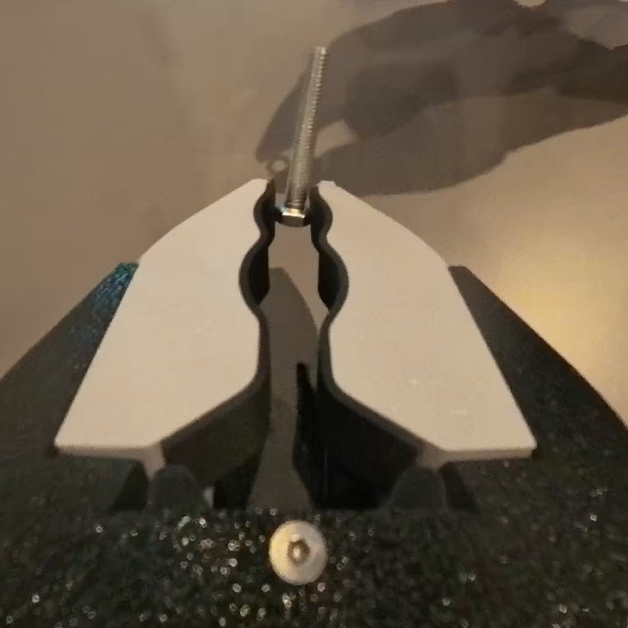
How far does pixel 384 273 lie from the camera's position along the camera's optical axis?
0.309ft

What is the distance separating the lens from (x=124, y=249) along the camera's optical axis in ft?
0.626

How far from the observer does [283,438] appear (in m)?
0.172

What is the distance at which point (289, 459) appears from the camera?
170 mm

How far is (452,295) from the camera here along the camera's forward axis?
0.091 metres

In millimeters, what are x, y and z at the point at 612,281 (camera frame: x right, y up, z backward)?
(108, 14, -180)

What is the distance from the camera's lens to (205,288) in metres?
0.089

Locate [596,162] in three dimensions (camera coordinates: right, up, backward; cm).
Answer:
(11.5, 6.3, -19.1)

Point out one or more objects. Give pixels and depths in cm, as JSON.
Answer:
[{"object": "grey table", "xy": [32, 205], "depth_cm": 19.7}]

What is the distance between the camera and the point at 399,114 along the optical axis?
0.201 meters

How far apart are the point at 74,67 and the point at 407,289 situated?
0.725 feet

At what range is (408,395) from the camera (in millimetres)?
75
